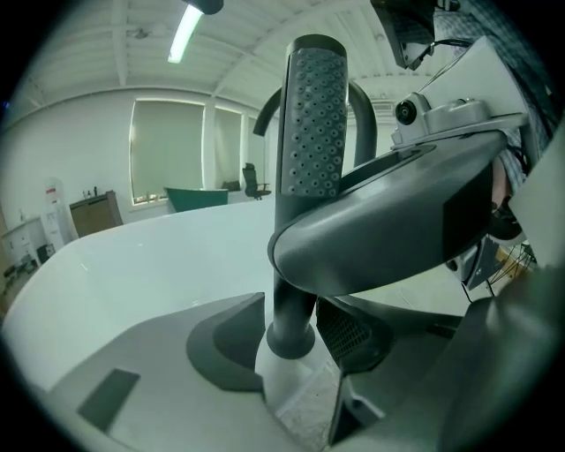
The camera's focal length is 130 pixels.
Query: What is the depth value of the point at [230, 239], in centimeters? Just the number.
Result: 69.3
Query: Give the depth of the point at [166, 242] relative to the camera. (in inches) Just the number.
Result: 18.1
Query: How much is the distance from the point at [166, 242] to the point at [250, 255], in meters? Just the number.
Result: 0.448
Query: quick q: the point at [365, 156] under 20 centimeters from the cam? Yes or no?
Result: Yes
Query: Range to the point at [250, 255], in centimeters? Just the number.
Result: 76.9
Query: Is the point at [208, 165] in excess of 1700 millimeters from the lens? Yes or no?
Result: Yes
